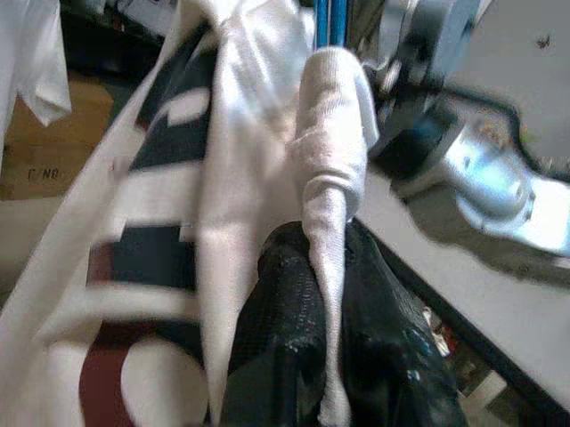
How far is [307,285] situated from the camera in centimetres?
6.4

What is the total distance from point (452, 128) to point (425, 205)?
0.166 feet

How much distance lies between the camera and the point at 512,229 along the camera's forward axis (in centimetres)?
21.7

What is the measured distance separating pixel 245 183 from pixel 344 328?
0.060 metres

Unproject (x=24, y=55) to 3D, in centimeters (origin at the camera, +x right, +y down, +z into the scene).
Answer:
(-40.6, -24.7, 56.0)

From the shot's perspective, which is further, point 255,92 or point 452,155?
point 452,155

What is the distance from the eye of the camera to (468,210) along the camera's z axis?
221 mm

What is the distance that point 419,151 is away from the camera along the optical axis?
0.209 m

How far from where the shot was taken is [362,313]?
60 millimetres

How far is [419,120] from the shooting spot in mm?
200

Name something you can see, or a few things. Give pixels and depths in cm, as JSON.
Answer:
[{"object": "shirt", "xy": [329, 133], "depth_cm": 7.6}]

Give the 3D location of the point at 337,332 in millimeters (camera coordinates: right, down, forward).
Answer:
(9, 20, 63)

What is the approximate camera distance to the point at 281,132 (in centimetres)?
11.7

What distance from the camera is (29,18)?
0.538 m

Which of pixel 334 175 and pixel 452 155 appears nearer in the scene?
pixel 334 175

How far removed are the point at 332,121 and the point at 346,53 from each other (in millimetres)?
19

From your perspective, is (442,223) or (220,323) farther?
(442,223)

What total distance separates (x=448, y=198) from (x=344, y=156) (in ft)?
0.561
